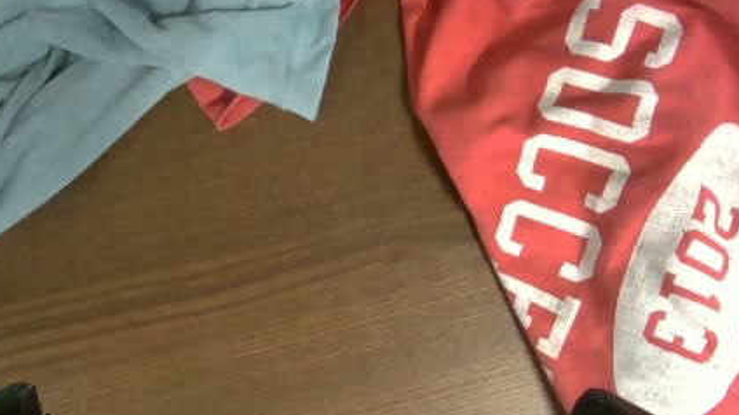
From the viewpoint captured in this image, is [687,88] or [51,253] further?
[51,253]

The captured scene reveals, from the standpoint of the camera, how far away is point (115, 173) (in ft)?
0.987

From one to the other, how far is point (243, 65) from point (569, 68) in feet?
0.532

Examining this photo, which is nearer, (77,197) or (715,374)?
(715,374)

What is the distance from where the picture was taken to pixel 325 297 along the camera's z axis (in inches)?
11.98

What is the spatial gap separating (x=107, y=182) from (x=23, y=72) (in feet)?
0.264

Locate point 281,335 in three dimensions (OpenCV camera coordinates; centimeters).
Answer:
(-4.8, 6.9, 30.1)

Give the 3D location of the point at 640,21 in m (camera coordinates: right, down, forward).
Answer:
(0.125, -0.086, 0.278)

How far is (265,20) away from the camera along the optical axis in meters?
0.292

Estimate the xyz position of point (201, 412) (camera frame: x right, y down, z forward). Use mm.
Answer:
(-91, 110, 295)

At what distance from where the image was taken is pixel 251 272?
0.992 feet

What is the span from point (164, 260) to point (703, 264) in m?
0.262

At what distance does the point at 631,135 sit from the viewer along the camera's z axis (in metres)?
0.276

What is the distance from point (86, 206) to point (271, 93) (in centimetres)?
12.1

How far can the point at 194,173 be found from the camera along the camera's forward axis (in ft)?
0.998

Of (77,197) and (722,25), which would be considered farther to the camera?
(77,197)

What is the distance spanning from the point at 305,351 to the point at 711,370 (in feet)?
0.616

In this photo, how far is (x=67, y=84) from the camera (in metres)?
0.299

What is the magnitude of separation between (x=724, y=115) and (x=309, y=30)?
20.0 cm

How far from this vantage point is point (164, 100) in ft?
1.004

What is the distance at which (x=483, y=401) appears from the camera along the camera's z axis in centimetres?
30.7
